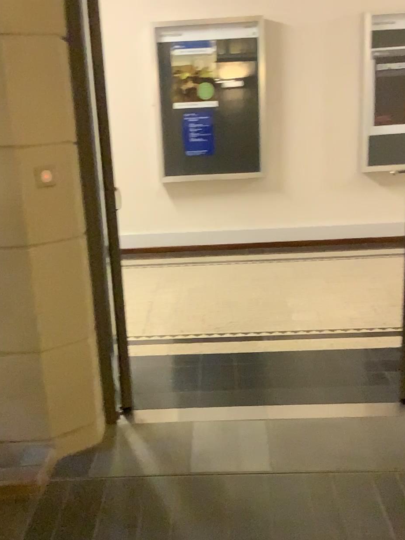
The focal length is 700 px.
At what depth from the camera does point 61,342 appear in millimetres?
2920

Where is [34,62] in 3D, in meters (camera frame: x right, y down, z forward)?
(-0.63, -0.78, 2.68)

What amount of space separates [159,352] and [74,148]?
170 centimetres

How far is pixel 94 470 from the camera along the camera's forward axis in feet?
9.32

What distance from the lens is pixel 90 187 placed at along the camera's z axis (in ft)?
10.1

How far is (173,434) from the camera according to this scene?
3.13 metres

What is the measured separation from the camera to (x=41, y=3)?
105 inches

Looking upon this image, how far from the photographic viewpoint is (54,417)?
294 cm

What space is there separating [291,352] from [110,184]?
161 cm

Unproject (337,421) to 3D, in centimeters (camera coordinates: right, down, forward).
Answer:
(63, 70, 320)

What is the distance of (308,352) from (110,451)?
5.02ft

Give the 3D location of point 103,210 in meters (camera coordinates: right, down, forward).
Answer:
(-0.44, -0.26, 3.12)

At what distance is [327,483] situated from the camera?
267cm

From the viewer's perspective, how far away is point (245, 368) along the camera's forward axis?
392 cm

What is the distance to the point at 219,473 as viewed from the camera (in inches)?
110
